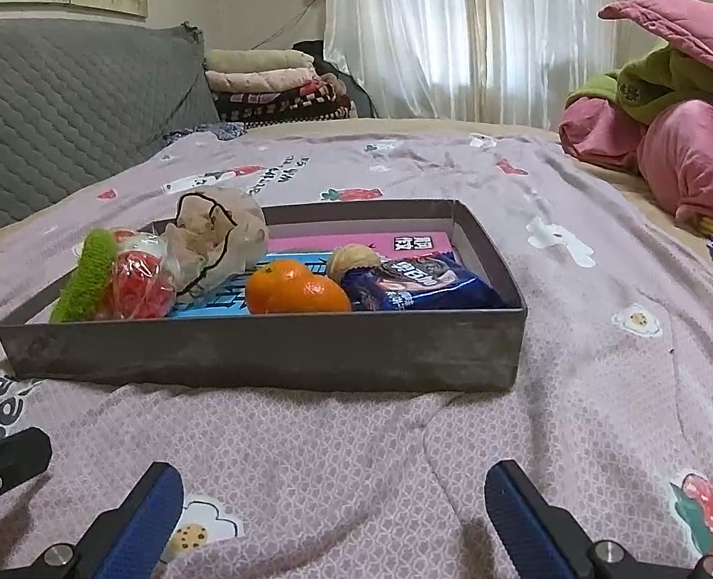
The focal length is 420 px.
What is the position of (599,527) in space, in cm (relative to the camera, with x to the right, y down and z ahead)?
(8.0, 7.2, 10.2)

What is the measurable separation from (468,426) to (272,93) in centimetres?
196.7

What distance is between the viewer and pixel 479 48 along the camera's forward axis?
2345 millimetres

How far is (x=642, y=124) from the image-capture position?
70.9cm

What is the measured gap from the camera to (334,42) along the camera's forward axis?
2399 mm

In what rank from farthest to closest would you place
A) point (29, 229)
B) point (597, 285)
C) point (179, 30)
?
1. point (179, 30)
2. point (29, 229)
3. point (597, 285)

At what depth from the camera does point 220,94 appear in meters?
1.791

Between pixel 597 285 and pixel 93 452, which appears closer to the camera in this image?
pixel 93 452

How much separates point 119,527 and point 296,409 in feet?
0.341

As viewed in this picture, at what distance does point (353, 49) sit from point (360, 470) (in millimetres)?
2806

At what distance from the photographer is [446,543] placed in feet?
0.358

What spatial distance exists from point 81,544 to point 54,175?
1080 millimetres

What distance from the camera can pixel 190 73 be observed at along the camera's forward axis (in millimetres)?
1543

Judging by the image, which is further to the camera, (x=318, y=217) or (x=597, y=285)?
(x=318, y=217)

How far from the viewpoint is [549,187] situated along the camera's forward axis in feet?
1.737

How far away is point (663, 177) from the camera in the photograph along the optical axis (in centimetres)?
51.6

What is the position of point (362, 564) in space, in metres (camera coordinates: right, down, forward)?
(0.003, 0.081, 0.106)

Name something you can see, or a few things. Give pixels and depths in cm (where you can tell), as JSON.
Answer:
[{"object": "blue snack packet", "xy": [412, 282], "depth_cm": 20.1}, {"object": "grey shallow box", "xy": [259, 351], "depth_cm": 17.5}, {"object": "green fuzzy ring", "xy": [85, 276]}]
